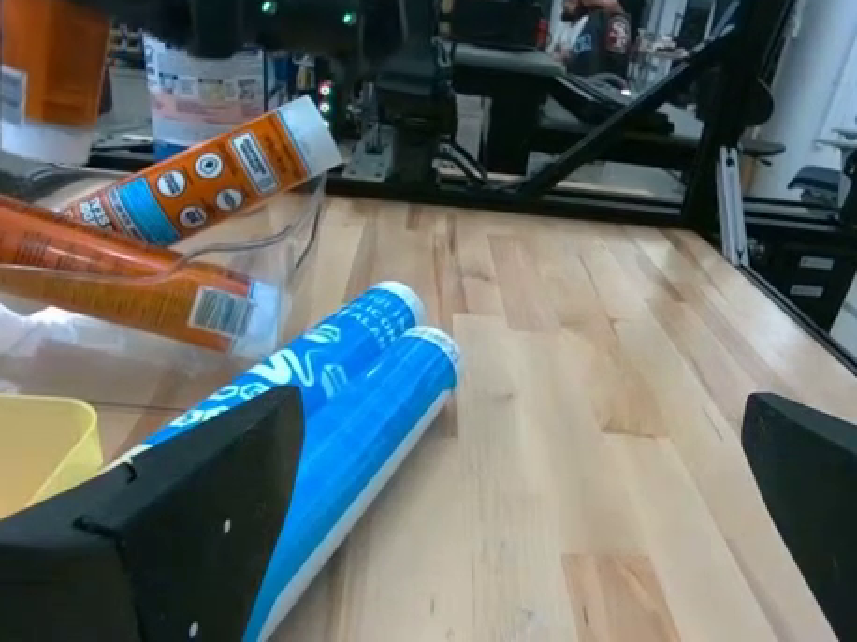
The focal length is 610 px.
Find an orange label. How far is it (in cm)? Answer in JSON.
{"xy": [191, 306], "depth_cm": 31.8}
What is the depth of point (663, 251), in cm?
66.3
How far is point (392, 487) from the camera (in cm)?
30.2
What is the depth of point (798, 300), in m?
0.81
